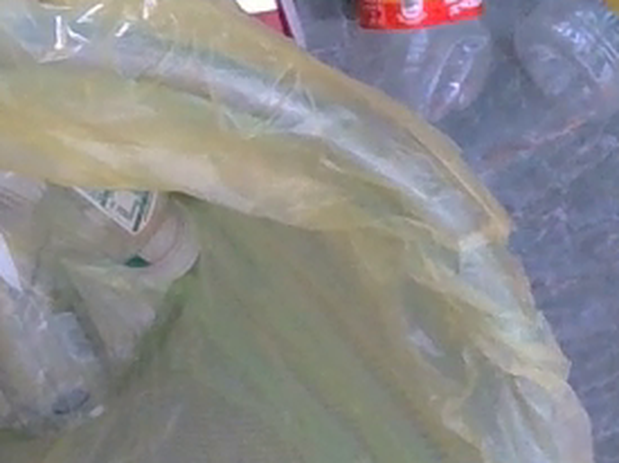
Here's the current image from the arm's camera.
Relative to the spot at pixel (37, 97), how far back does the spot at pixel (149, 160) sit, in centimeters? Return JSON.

{"estimate_cm": 2.3}

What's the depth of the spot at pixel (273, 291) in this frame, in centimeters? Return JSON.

{"estimate_cm": 34.3}

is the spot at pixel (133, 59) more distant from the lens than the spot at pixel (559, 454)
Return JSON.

{"estimate": false}

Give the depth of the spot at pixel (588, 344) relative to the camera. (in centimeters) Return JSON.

{"estimate_cm": 58.5}

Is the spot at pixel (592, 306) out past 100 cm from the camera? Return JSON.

{"estimate": false}

